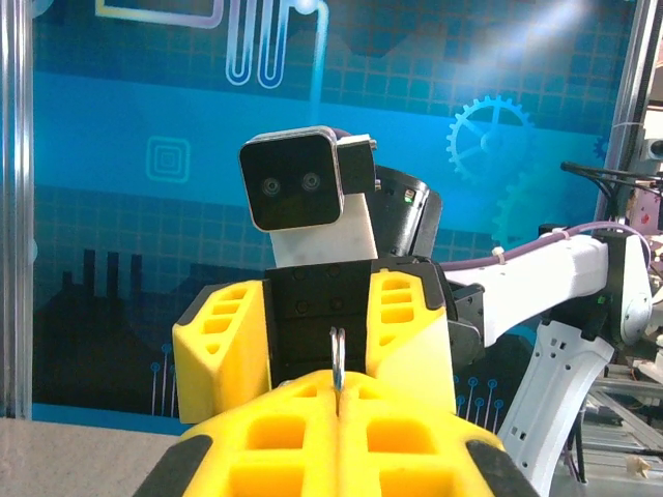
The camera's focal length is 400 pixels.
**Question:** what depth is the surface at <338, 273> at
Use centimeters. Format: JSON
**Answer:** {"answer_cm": 17.9}

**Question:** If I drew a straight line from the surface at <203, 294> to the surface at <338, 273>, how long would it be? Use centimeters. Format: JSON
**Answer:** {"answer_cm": 5.7}

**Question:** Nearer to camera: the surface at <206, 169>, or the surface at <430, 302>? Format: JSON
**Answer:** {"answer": "surface at <430, 302>"}

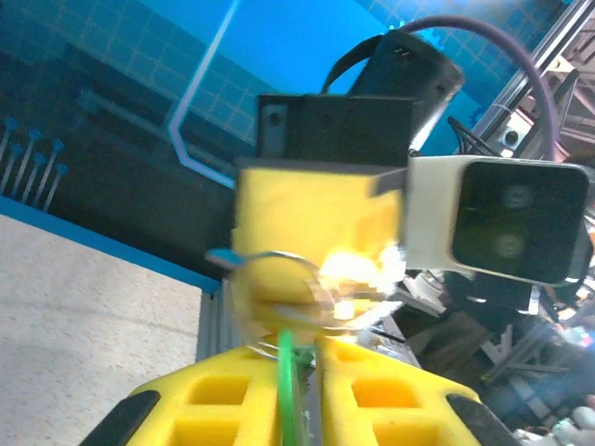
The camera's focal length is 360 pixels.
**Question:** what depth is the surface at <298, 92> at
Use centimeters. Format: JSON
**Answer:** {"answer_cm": 66.4}

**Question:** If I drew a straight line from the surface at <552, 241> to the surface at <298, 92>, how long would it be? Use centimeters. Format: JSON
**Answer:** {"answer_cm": 60.0}

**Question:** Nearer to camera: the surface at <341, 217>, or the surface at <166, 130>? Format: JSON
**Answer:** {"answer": "surface at <341, 217>"}

